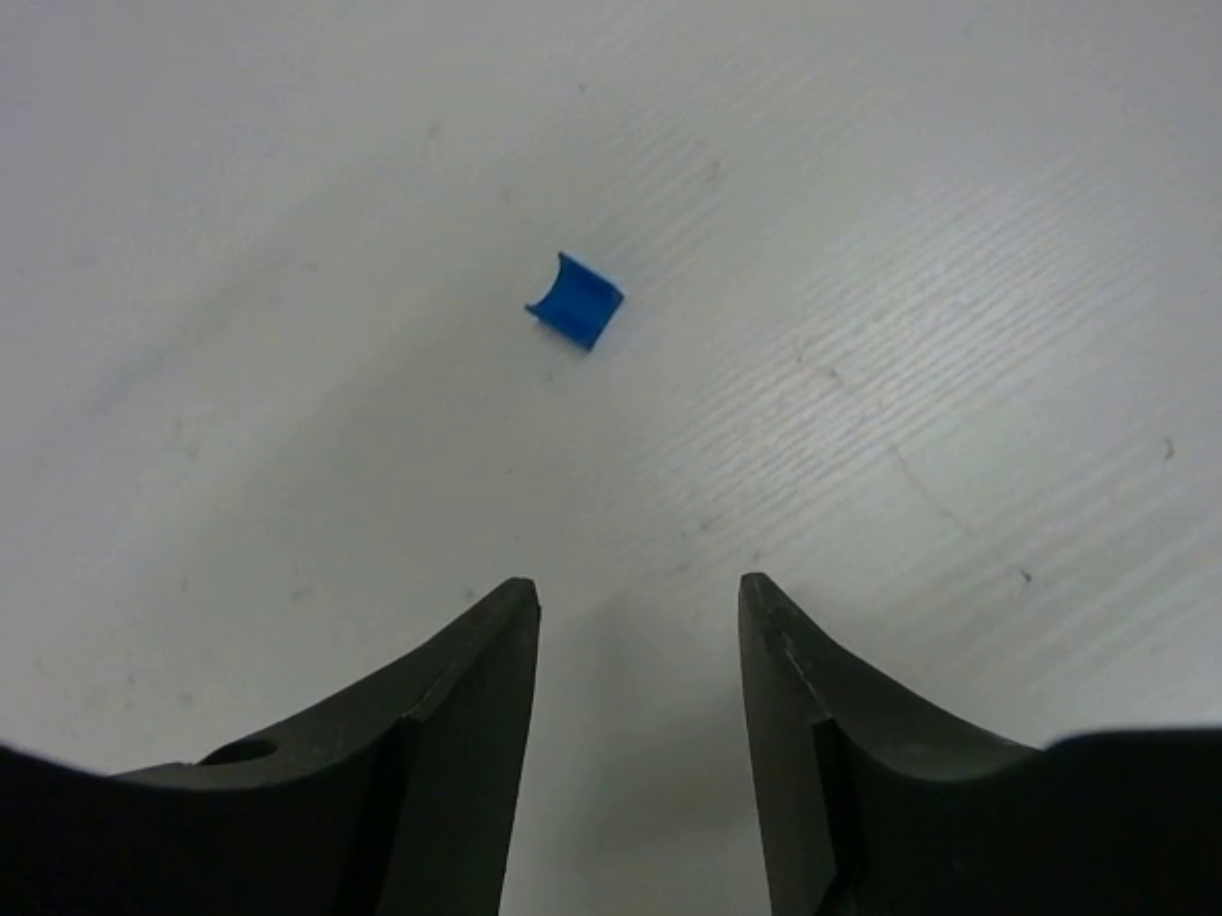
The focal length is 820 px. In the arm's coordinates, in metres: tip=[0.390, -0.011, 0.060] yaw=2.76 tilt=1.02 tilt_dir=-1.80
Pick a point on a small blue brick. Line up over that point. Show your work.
Small blue brick: pixel (582, 304)
Going straight down, the gripper lands at: (683, 593)
Gap right in the image ≈ -0.021 m
Gap up in the image ≈ 0.066 m
Image right, in the arm's axes = (cos(yaw), sin(yaw)) = (cos(2.76), sin(2.76)) = (-0.928, 0.372)
Image up, in the arm's axes = (-sin(yaw), cos(yaw)) = (-0.372, -0.928)
Move = gap right · image right + gap up · image up = -0.021 · (-0.928, 0.372) + 0.066 · (-0.372, -0.928) = (-0.005, -0.069) m
New position = tip + move = (0.390, -0.011) + (-0.005, -0.069) = (0.385, -0.080) m
Length of the move = √((-0.005)² + (-0.069)²) = 0.069 m
Already lined up (within 0.02 m)? 0.069 ≥ 0.02, so no
